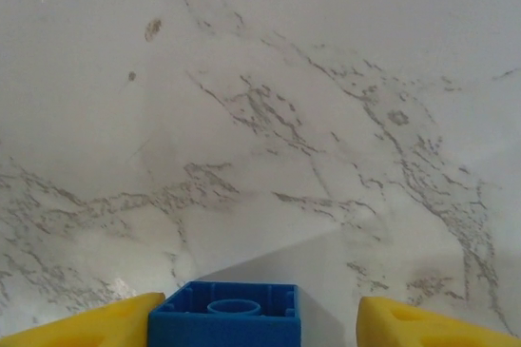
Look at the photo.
For the blue brick at (224,343), what's the left/right correction for the gripper in millimetres? left by 8 mm
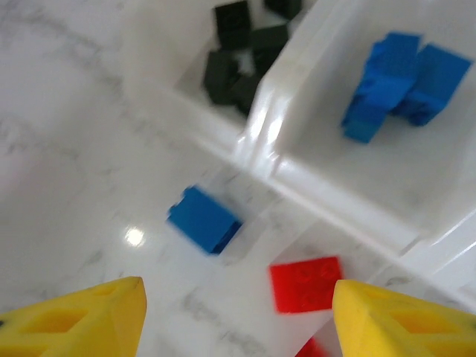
For the containers at (268,126), what's the left/right correction for the gripper in millimetres? right by 16 mm
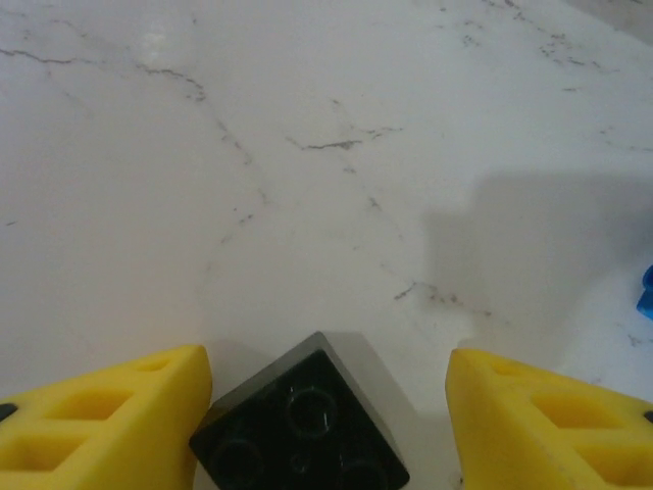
For the black lego at (300,424), what's the left/right correction for the gripper in millimetres? left by 5 mm
